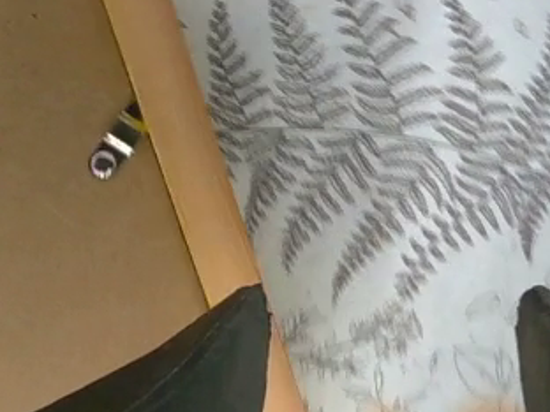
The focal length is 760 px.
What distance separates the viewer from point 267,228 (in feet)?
0.73

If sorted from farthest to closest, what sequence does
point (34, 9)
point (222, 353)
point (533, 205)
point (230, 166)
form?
point (533, 205)
point (230, 166)
point (34, 9)
point (222, 353)

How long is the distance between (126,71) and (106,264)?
50 mm

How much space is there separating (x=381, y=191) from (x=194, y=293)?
0.202ft

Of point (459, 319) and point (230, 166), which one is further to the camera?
point (459, 319)

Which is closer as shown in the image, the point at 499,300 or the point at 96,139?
the point at 96,139

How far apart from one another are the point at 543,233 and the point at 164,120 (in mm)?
127

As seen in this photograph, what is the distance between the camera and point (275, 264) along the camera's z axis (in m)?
0.22

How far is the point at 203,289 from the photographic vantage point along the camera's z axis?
0.690 ft

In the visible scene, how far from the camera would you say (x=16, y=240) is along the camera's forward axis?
0.662ft

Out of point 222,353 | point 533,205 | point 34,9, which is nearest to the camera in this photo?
point 222,353

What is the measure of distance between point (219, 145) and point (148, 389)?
4.90 inches

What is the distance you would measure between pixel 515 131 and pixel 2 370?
16.1cm

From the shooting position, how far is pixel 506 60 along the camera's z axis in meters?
0.23

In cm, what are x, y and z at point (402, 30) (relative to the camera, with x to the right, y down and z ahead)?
(3.7, -5.1, 21.9)

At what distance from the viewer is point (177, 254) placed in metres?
0.21

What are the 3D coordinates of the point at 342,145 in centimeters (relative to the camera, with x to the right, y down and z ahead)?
(2.0, -1.8, 22.1)

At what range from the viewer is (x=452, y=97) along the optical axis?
226 millimetres

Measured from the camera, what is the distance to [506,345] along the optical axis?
0.24m

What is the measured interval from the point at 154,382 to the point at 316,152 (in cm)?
13.1

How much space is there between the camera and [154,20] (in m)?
0.19

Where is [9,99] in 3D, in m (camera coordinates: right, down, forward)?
(-0.063, -0.026, 0.195)

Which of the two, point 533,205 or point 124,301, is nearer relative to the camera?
point 124,301
